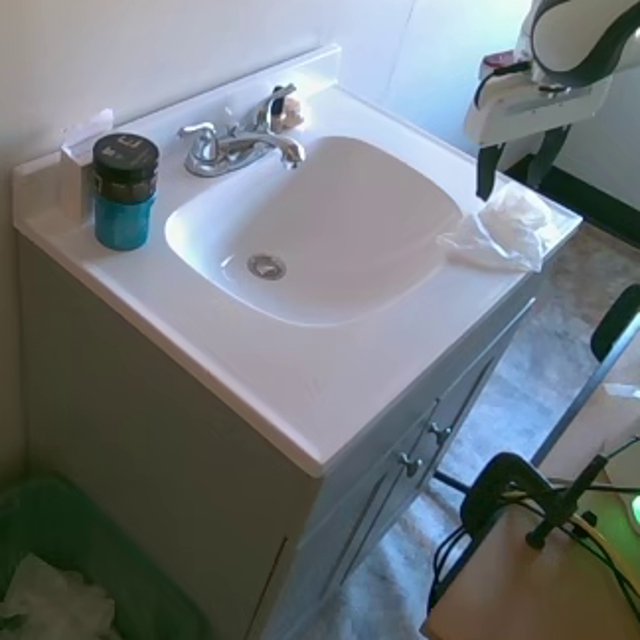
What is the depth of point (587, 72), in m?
0.748
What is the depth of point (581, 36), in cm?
73.2
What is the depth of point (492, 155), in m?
0.960
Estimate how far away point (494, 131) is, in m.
0.923
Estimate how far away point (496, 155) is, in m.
0.962
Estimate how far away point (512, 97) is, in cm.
90.0
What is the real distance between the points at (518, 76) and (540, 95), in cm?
4.2
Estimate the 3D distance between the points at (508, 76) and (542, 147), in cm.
16.1
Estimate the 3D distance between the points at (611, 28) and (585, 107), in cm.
27.2
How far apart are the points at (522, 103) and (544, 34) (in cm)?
16.5
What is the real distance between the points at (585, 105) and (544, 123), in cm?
6.2
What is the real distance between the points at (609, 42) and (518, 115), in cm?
20.5
